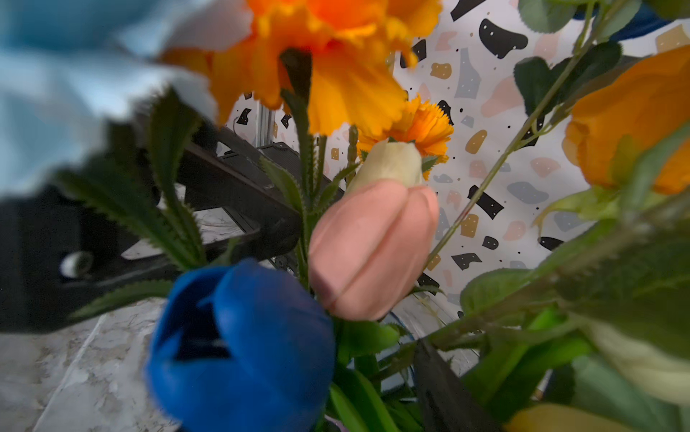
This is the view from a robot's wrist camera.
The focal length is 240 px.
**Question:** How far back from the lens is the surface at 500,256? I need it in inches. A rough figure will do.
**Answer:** That's 15 in.

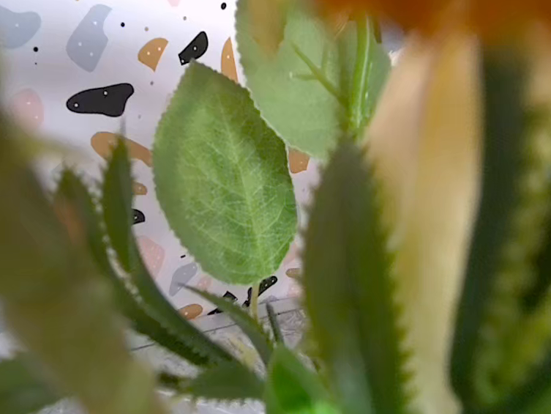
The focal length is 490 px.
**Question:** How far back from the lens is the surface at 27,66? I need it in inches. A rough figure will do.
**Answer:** That's 13 in.

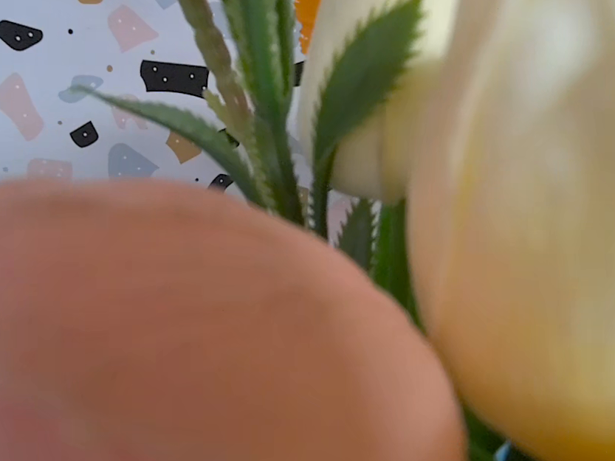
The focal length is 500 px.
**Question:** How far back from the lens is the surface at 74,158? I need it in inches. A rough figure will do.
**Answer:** That's 14 in.

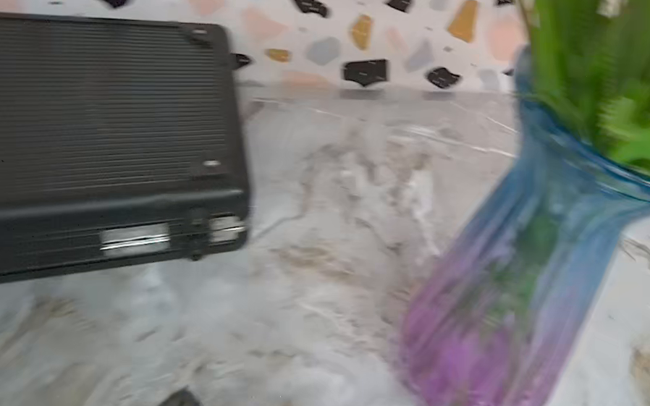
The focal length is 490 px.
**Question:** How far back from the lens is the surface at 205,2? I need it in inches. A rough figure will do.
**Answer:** That's 18 in.

